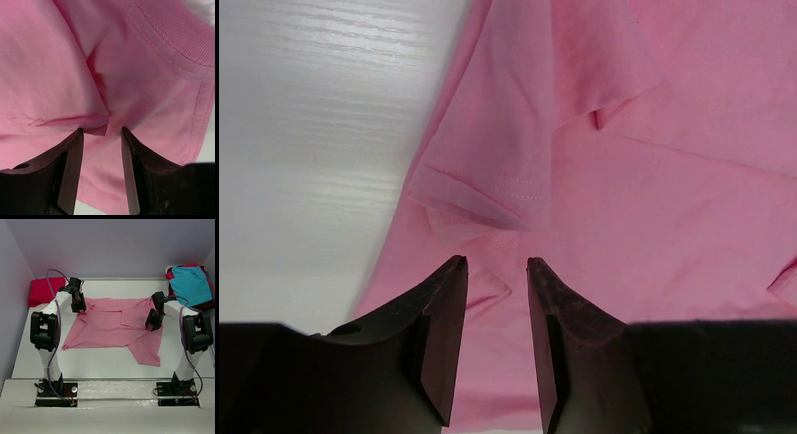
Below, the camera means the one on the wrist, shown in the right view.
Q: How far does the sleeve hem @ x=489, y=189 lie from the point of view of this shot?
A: ~155 mm
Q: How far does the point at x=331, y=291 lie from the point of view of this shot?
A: ~218 mm
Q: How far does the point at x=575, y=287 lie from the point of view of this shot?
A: ~242 mm
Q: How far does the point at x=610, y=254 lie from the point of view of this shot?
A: ~234 mm
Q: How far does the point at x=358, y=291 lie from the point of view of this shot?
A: ~221 mm
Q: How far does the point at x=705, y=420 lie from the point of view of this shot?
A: ~28 mm
